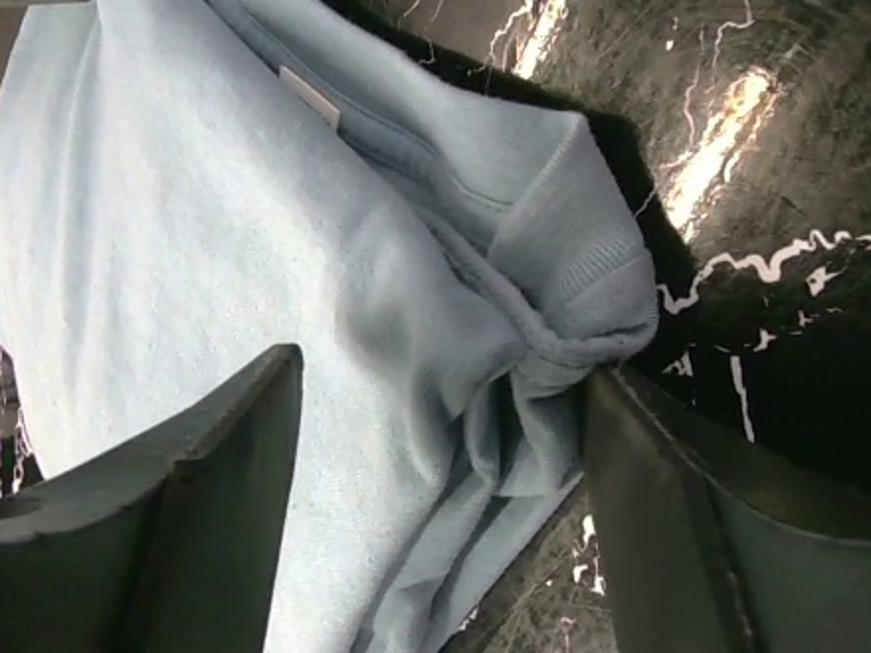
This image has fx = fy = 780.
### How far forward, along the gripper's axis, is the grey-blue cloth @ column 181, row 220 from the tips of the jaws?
56 mm

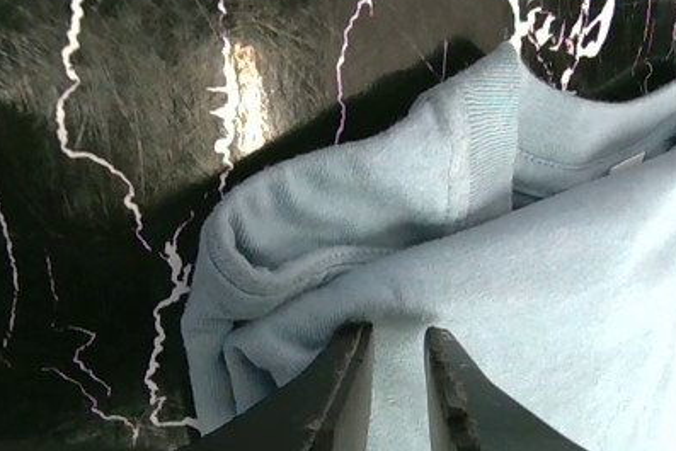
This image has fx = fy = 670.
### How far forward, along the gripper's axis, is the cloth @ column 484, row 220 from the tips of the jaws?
29 mm

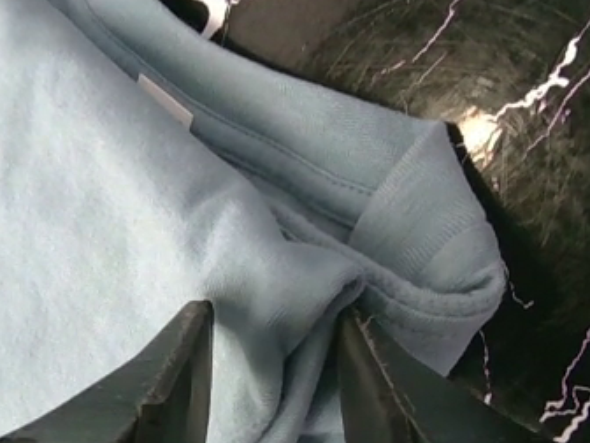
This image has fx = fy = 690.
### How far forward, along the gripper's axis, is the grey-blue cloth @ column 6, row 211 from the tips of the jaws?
54 mm

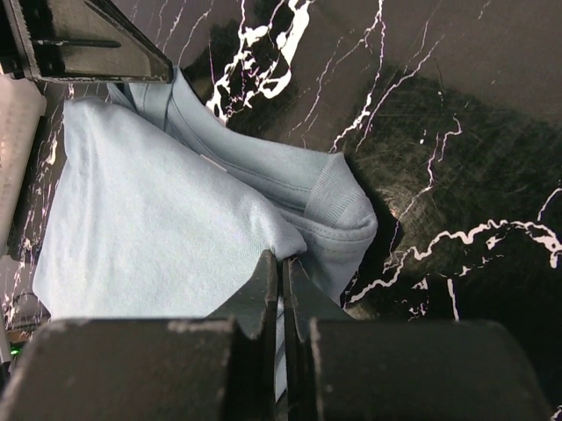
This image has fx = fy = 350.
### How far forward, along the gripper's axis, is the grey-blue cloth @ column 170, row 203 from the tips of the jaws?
47 mm

